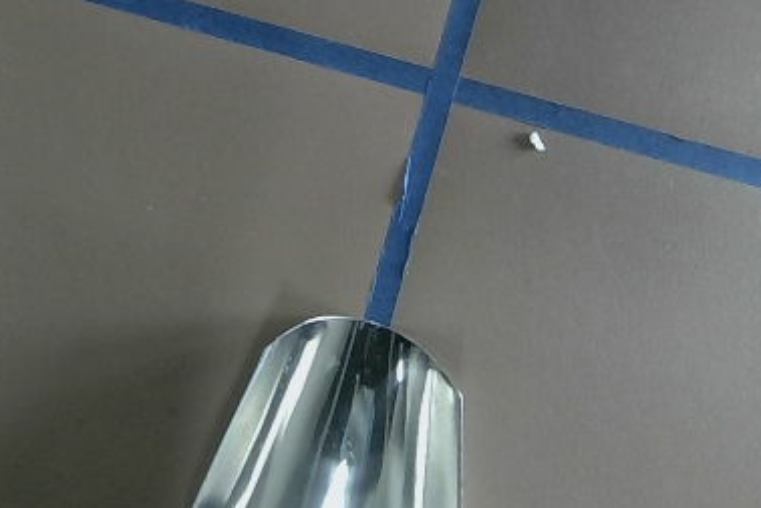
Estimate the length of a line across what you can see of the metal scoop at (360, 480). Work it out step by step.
Real size ≈ 8.9 cm
Edge pixels: (206, 480), (460, 480)
Size in the image = 460 − 206 = 254 px
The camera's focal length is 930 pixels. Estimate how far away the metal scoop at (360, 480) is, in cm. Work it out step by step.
Depth = focal length × real size / size in the image = 930 × 8.9 / 254 = 32.6 cm
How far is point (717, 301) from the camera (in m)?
0.342
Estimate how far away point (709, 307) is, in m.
0.342
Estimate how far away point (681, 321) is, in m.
0.341
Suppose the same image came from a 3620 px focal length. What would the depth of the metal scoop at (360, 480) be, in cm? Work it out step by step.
Depth = focal length × real size / size in the image = 3620 × 8.9 / 254 = 126.8 cm
